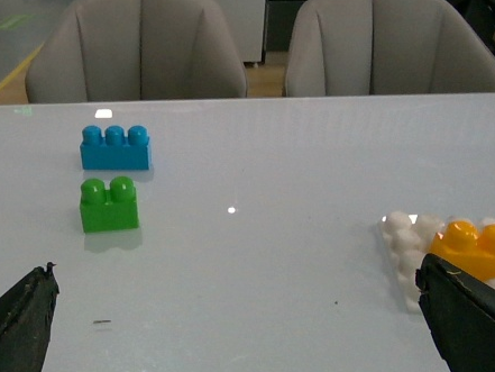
Q: Tell me how long the block at (112, 152) is, end to end. Reply in plain English.
A: The longest measurement of the block at (112, 152) is around 96 mm.
Q: How wide is the block at (112, 152) from the gripper's point of view? Reply in plain English.
A: From the image, the width of the block at (112, 152) is estimated at 61 mm.
Q: Find the depth of the block at (112, 152). Reply in plain English.
A: From where the picture was taken, the block at (112, 152) is about 622 mm away.
